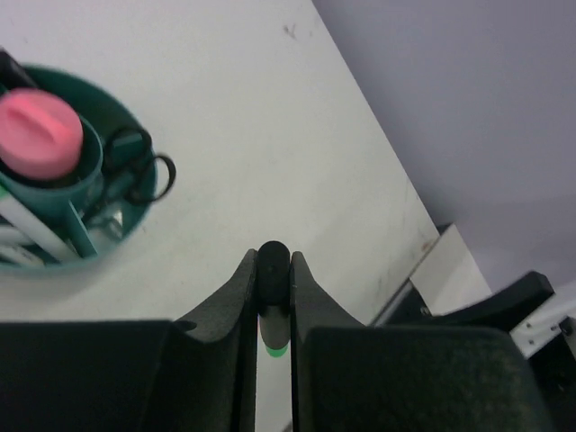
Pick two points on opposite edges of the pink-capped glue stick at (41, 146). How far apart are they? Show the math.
Actual size ≈ 5.2 cm
Endpoints: (41, 90), (41, 180)
Size in the image = 180 - 90 = 90 px
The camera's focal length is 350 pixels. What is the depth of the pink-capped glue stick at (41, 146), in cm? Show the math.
Distance from the camera = focal length × actual size / size in the image = 350 × 5.2 / 90 = 20.2 cm
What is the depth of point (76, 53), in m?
0.360
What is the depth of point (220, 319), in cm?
8.1
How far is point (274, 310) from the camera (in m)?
0.116
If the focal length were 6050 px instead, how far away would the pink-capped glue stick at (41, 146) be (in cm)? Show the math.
Distance from the camera = focal length × actual size / size in the image = 6050 × 5.2 / 90 = 349.6 cm
